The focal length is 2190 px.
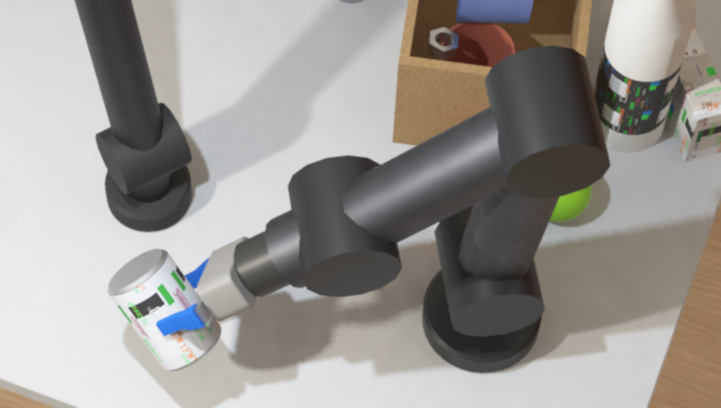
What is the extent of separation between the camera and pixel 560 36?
101.74 inches

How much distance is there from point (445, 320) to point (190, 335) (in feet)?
0.97

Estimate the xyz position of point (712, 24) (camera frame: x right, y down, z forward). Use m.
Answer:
(0.419, -0.214, 2.601)

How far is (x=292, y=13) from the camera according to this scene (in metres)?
2.59

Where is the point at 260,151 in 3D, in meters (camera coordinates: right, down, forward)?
(-0.114, -0.060, 2.502)

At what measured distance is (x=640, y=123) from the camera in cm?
245.6

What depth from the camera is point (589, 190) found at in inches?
95.82

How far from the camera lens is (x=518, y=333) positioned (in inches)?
92.99

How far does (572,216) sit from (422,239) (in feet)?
0.56

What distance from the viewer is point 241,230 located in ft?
8.05

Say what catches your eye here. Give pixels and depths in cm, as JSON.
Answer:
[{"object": "can", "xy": [159, 298], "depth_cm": 222.0}]

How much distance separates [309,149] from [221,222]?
137 millimetres

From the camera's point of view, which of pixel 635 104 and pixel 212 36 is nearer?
pixel 635 104

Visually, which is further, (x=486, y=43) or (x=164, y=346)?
(x=486, y=43)

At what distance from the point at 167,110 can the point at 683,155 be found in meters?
0.60

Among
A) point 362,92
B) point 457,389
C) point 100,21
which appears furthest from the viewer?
point 362,92

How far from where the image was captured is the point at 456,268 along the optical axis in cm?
226.6

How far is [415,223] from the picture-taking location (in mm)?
2108
